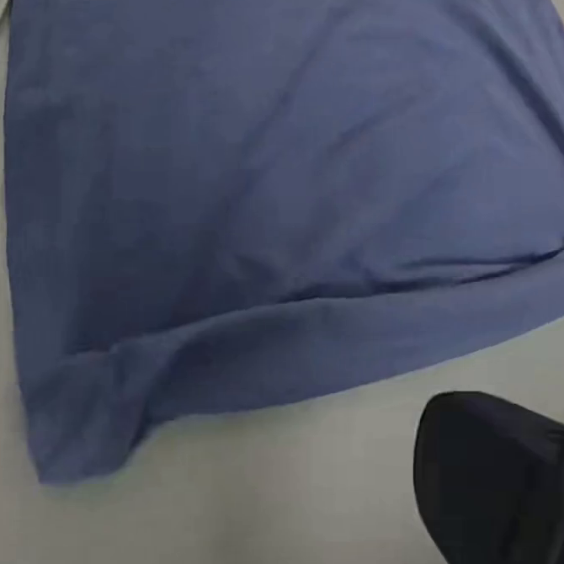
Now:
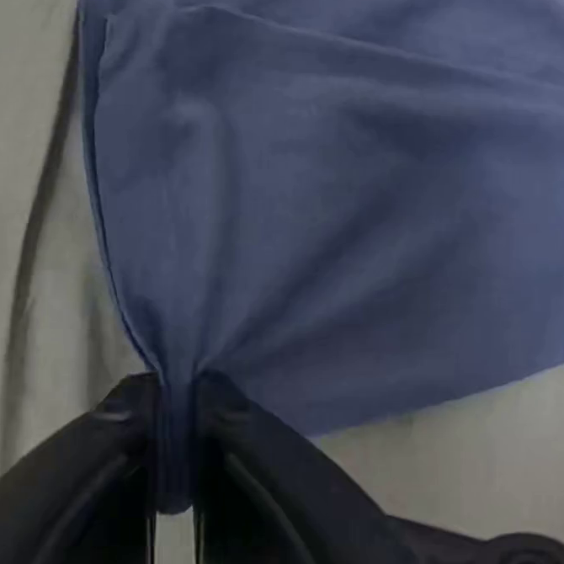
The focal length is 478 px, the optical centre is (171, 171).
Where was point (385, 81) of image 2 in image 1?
out of view
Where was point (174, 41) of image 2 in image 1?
out of view
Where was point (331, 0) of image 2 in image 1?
out of view
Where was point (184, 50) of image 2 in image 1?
out of view
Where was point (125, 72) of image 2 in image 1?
out of view
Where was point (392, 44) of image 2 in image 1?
out of view
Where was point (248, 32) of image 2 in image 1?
out of view
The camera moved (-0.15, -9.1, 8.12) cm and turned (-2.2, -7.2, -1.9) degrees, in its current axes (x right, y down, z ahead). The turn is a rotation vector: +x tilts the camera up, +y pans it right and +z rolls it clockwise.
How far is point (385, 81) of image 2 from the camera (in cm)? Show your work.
In image 1: out of view, so can't triangulate
Estimated depth ≈ 20.0 cm
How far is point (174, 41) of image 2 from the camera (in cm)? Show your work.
In image 1: out of view, so can't triangulate
Estimated depth ≈ 18.1 cm
